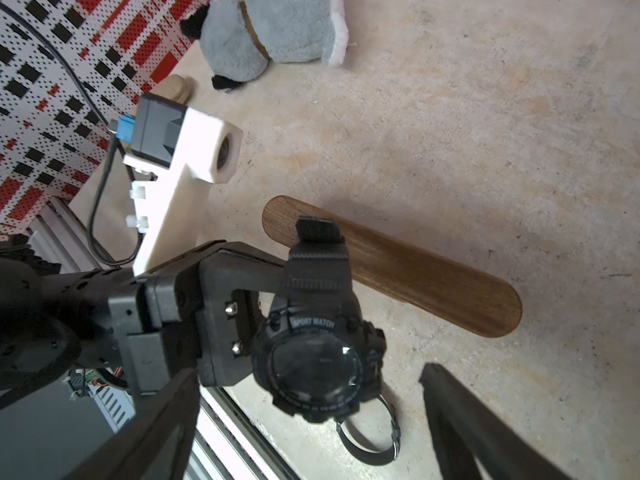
Can you tell me whether the black watch seen at x=316, y=361 or point x=62, y=188 is closer to the camera?
Answer: the black watch seen at x=316, y=361
is point x=75, y=93 nearer to camera compared to point x=622, y=26
(Y/N)
Answer: N
Verify: point x=90, y=219 has smaller depth from the camera than point x=285, y=409. (Y/N)
Answer: N
distance the black watch seen at x=316, y=361 and point x=285, y=409
Answer: 2.5 centimetres
Tell me the distance between the camera and point x=308, y=321.
Answer: 9.6 centimetres
